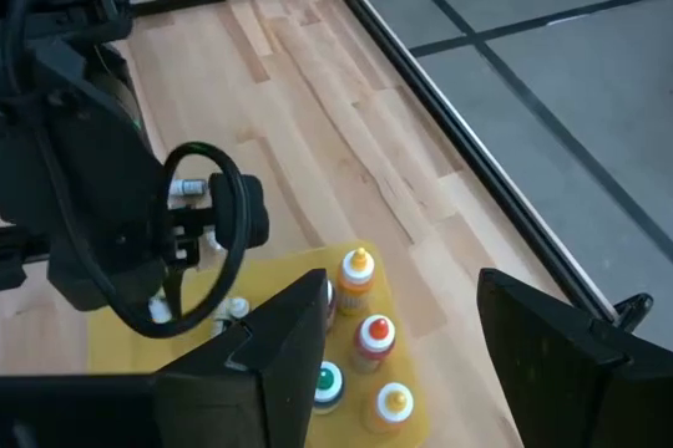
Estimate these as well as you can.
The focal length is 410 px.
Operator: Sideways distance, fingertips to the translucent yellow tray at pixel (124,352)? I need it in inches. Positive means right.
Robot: -9.7
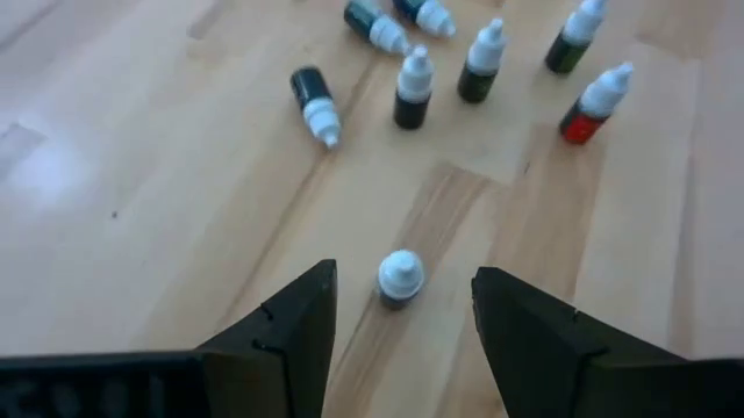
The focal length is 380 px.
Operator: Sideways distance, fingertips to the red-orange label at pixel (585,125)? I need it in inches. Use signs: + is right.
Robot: 3.9
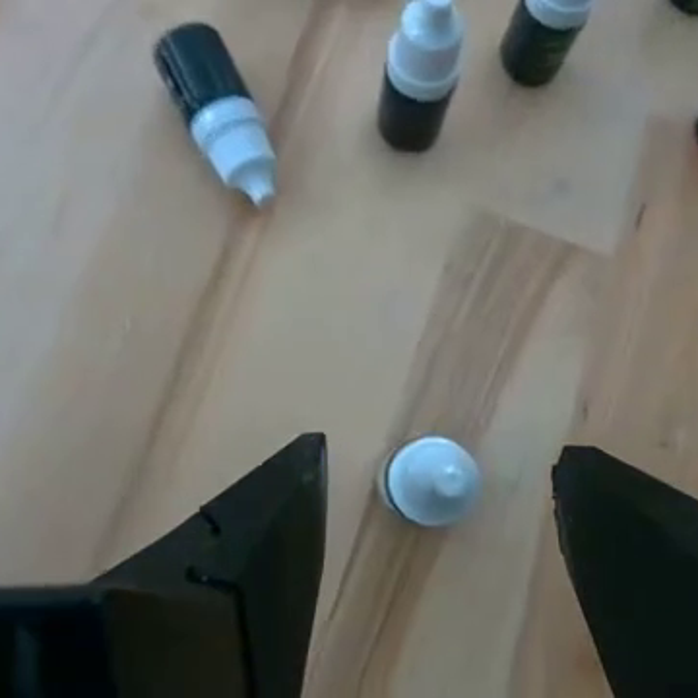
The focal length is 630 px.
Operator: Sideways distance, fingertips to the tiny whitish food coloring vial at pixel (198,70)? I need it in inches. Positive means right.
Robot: -2.3
